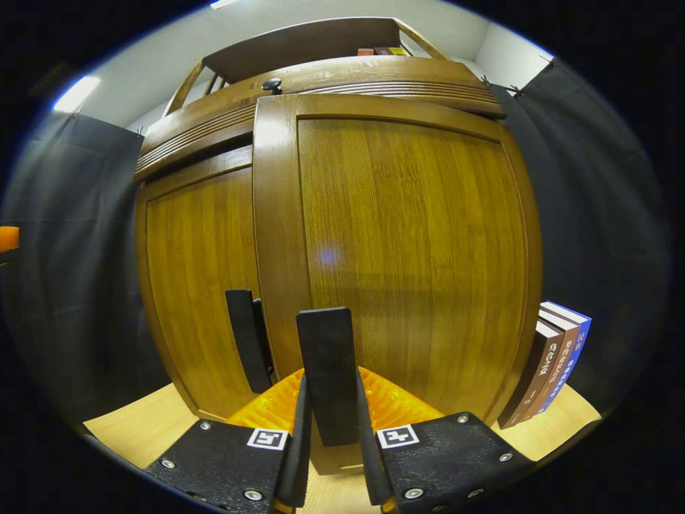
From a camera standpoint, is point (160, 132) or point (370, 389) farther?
point (160, 132)

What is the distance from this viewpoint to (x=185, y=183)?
246 mm

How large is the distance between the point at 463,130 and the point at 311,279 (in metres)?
0.232

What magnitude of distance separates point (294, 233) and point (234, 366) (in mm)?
243

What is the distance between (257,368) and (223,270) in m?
0.136

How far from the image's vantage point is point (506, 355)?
20.2cm

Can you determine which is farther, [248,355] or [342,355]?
[248,355]

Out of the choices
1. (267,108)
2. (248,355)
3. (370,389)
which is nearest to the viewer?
(370,389)

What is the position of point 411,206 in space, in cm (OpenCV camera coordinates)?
(6.0, -4.9, 18.8)

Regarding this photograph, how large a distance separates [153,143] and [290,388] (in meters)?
0.447

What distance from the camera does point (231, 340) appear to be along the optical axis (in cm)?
25.6

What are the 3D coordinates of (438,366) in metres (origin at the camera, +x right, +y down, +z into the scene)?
(0.102, 0.128, 0.199)

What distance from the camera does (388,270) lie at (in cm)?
19.0

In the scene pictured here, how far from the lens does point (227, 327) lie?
255mm

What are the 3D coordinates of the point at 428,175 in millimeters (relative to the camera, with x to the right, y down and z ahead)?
(79, -84, 187)

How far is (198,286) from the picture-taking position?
257 millimetres

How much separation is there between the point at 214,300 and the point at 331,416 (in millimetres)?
219

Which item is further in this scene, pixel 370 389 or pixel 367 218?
pixel 367 218

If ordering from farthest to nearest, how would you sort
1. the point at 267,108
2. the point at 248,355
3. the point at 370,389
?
the point at 248,355 > the point at 267,108 > the point at 370,389

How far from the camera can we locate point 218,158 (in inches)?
9.34

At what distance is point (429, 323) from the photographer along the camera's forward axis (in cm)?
19.5

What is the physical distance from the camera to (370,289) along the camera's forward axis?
0.190 m

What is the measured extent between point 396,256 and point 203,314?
258mm
